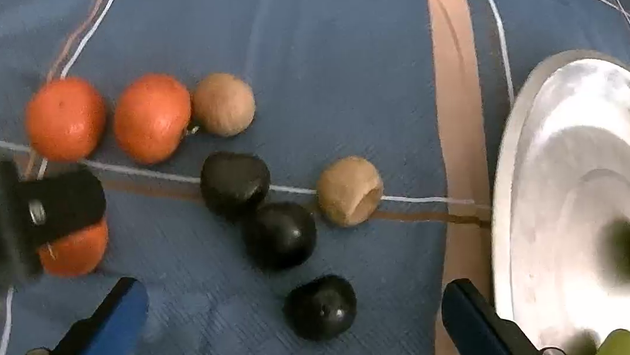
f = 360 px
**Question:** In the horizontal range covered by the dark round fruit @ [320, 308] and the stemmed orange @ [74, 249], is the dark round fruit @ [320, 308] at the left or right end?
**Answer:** right

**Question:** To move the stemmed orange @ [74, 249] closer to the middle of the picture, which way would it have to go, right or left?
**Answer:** right

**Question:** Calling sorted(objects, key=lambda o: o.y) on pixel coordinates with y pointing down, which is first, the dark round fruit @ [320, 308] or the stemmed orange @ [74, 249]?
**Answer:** the stemmed orange

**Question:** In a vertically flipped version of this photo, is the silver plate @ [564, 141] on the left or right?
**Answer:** right

